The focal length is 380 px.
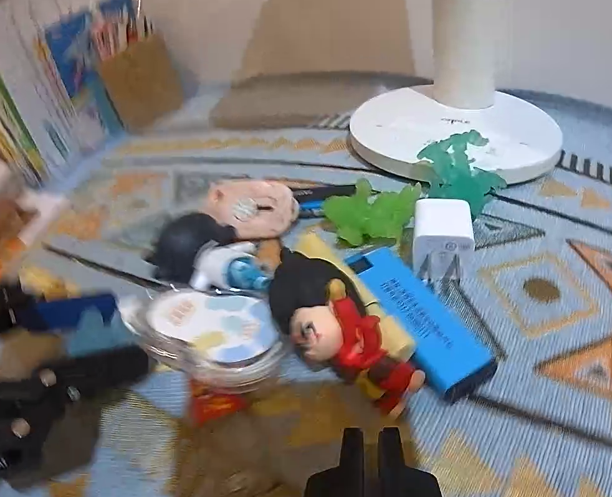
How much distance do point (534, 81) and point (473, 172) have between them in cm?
18.2

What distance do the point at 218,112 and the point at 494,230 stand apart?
0.344 metres

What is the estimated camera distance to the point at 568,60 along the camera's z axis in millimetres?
250

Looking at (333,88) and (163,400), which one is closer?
(163,400)

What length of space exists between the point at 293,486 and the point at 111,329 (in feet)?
0.353

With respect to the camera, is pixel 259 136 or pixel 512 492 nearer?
pixel 512 492

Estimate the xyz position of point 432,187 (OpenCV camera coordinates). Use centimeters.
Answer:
(6.7, -3.5, 20.0)

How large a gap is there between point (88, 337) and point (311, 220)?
0.445ft

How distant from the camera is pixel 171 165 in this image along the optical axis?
34.4 centimetres

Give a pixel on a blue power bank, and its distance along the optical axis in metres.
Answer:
(423, 321), 0.142 metres

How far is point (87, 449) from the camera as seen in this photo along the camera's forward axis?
146 millimetres

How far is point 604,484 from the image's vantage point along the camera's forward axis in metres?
0.084

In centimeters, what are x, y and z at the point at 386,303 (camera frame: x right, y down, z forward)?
(3.2, 2.2, 15.2)

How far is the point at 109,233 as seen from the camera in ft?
0.935

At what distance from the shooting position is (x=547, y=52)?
0.847 ft

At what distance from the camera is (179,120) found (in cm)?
44.6

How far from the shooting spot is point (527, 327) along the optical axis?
0.141 metres

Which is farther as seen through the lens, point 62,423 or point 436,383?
point 62,423
